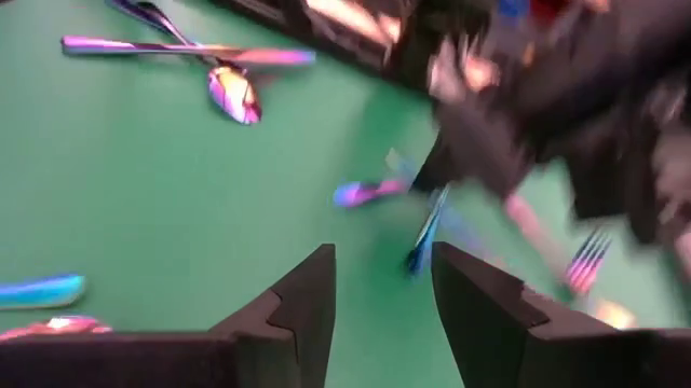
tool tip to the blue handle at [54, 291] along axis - 5.6 cm
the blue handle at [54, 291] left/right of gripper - left
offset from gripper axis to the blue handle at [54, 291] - 16.3 cm to the left / 5.5 cm down
